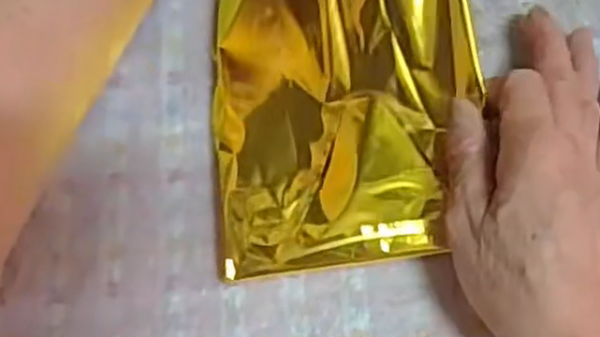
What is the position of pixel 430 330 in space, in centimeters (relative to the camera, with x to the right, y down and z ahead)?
(6.2, 7.7, 34.6)

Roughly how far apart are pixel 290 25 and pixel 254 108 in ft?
0.155

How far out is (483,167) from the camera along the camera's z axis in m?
0.327

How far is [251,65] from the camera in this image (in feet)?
1.275

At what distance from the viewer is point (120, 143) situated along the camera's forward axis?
39.5 centimetres

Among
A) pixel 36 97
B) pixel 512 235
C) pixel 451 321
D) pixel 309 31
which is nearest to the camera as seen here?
pixel 36 97

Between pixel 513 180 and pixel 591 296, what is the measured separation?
0.056m

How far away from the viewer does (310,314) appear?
35.5 cm

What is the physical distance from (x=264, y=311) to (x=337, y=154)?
84mm

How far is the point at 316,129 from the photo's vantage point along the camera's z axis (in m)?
0.372

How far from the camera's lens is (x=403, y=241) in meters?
0.351

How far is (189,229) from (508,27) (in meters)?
0.203

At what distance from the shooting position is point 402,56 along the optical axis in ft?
1.212

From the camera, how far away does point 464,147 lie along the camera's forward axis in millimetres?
336

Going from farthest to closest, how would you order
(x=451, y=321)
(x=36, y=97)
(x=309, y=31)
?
(x=309, y=31) → (x=451, y=321) → (x=36, y=97)

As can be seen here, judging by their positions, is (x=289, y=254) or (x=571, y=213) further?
(x=289, y=254)

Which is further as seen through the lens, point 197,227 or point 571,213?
point 197,227

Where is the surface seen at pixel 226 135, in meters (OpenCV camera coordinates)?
(-0.037, -0.017, 0.380)

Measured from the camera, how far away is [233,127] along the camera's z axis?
1.247 ft

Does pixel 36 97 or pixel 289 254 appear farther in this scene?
pixel 289 254

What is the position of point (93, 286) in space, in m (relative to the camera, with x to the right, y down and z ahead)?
(-0.102, 0.058, 0.370)

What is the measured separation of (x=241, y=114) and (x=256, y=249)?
0.237ft

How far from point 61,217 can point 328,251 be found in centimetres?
13.9
